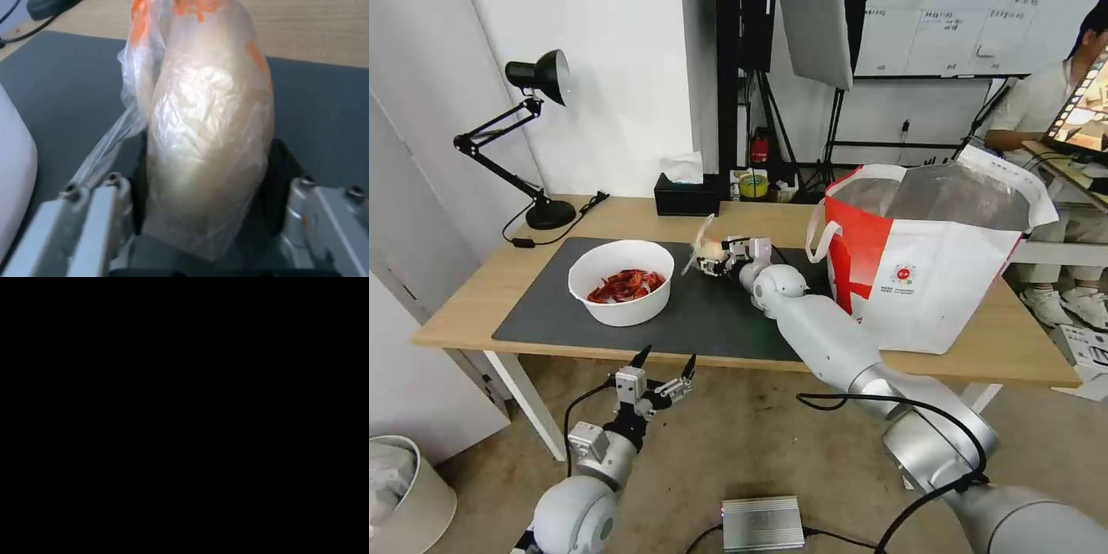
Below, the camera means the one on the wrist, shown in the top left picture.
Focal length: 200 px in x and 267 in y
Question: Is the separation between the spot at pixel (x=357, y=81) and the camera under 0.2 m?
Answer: yes

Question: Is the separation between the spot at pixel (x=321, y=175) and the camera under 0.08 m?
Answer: no

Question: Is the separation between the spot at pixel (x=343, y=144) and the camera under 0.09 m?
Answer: no

